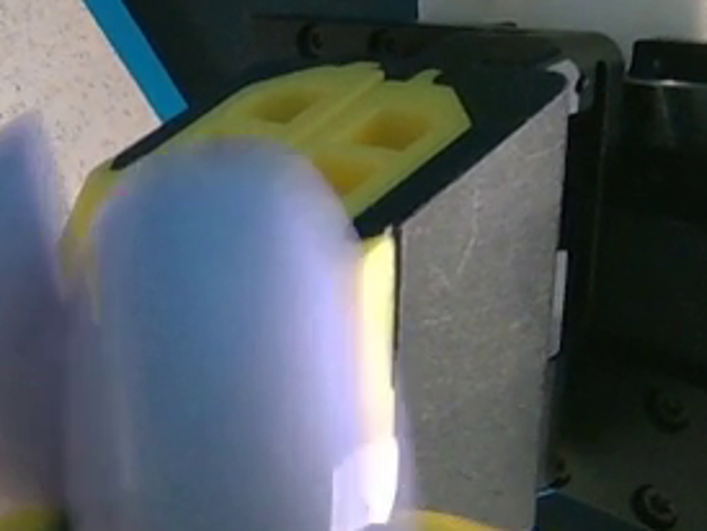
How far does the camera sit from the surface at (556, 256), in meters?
Looks like 0.133 m.
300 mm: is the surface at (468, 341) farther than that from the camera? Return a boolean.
False
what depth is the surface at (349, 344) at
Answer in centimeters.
That's 7.2 cm.
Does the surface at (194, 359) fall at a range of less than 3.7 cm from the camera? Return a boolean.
False
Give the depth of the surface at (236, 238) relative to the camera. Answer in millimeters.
Depth: 72 mm.
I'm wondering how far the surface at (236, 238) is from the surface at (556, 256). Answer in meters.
0.070 m or so.
